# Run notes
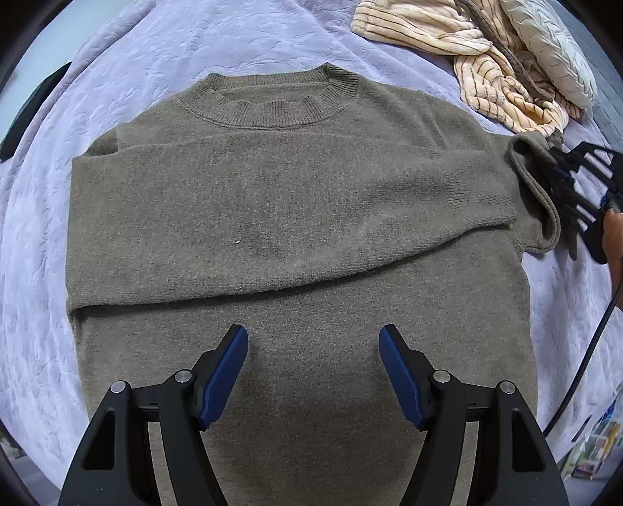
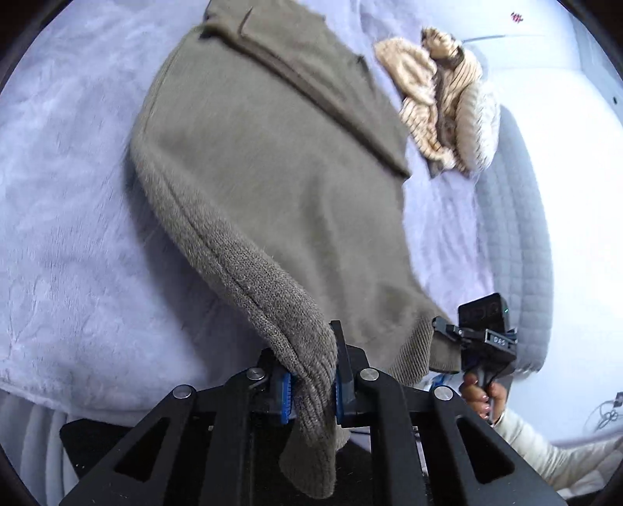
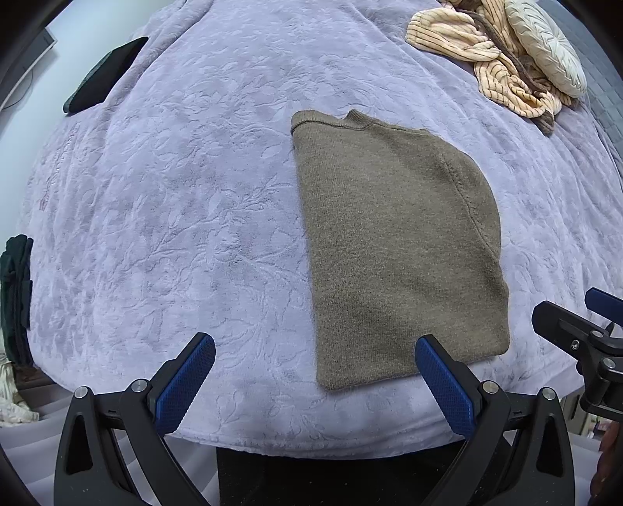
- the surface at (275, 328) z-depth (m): 0.231
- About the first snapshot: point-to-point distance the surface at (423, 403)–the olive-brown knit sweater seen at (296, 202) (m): 0.124
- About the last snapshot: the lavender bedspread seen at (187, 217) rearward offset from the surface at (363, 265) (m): 0.073
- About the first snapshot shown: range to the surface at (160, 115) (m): 0.151
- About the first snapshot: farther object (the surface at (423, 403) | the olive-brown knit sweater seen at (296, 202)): olive-brown knit sweater seen at (296, 202)
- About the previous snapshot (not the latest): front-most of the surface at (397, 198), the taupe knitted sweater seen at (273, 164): taupe knitted sweater seen at (273, 164)
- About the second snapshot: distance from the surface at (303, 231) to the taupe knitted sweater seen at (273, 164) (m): 0.065
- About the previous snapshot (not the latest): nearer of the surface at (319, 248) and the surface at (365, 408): surface at (365, 408)
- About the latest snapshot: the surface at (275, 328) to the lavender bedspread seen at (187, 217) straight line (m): 0.170
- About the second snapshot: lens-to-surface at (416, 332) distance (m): 0.247
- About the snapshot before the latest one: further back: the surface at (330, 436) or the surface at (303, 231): surface at (303, 231)
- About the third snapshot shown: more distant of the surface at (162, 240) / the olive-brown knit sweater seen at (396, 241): surface at (162, 240)
